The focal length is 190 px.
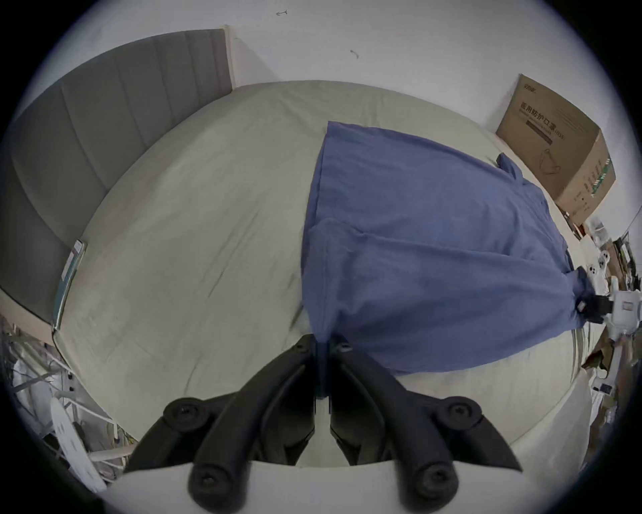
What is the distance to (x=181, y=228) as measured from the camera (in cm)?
17.5

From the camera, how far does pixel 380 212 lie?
0.625 feet

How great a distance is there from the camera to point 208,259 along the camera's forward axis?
6.21 inches

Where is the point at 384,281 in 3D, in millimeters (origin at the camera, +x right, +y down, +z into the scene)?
(51, 20, 150)

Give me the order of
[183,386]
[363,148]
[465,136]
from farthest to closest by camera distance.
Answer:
1. [465,136]
2. [363,148]
3. [183,386]

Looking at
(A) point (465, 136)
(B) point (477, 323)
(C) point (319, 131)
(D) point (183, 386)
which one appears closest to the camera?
(D) point (183, 386)

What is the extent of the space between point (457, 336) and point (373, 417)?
13.0 cm

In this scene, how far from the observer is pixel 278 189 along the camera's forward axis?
20.5cm

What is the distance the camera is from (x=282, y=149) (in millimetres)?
252

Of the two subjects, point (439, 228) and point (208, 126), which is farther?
point (208, 126)

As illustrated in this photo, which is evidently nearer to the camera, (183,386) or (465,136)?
(183,386)

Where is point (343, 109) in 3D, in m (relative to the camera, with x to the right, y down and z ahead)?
(0.054, -0.358, 0.368)

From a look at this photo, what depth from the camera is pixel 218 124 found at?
1.063 ft

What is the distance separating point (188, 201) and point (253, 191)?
91mm

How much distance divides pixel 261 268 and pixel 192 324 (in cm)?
7.7

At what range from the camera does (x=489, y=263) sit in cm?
16.0

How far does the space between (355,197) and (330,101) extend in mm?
411

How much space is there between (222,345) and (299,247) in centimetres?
10.3

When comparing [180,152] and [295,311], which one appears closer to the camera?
[295,311]

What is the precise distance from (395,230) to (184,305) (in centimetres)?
21.0

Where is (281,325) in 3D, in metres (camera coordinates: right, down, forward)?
(-0.030, 0.050, 0.134)

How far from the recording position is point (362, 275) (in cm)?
15.3

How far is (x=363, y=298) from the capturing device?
5.53 inches
